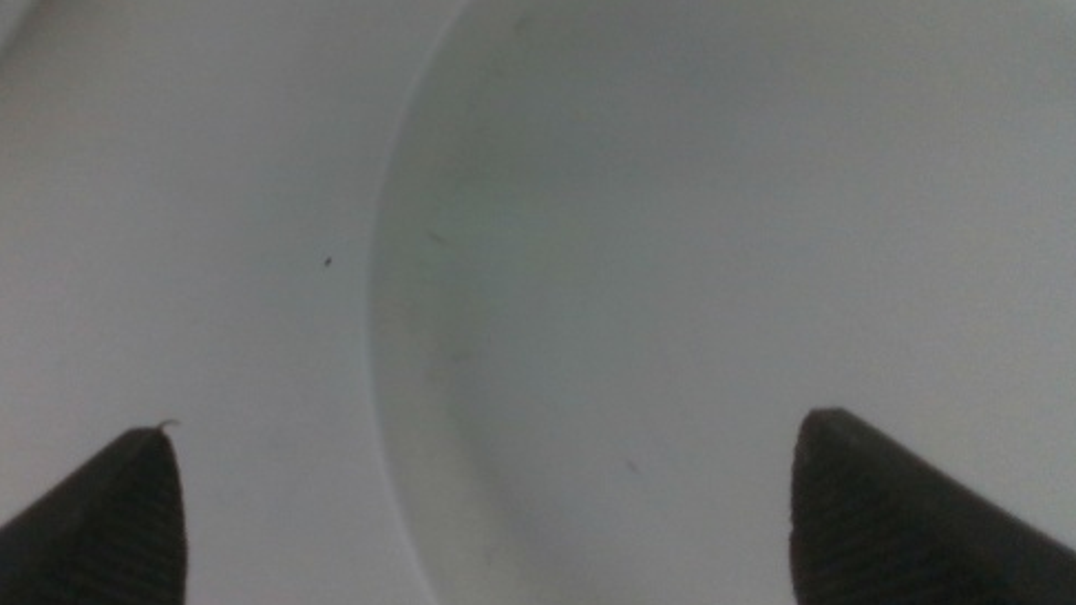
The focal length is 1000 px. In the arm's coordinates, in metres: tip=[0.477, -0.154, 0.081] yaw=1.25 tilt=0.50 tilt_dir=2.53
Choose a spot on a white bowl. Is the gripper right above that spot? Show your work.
White bowl: pixel (787, 217)
Going straight down, the gripper lands at: (437, 434)
Error right in the image ≈ 0.068 m
Error up in the image ≈ 0.037 m
Image right, in the arm's axes = (cos(yaw), sin(yaw)) = (cos(1.25), sin(1.25)) = (0.315, 0.949)
Image up, in the arm's axes = (-sin(yaw), cos(yaw)) = (-0.949, 0.315)
Move = error right × image right + error up × image up = 0.068 × (0.315, 0.949) + 0.037 × (-0.949, 0.315) = (-0.014, 0.076) m
New position = tip + move = (0.477, -0.154) + (-0.014, 0.076) = (0.463, -0.078) m
Length of the move = √((-0.014)² + 0.076²) = 0.077 m
Lined up (within 0.02 m)? 0.077 ≥ 0.02, so no
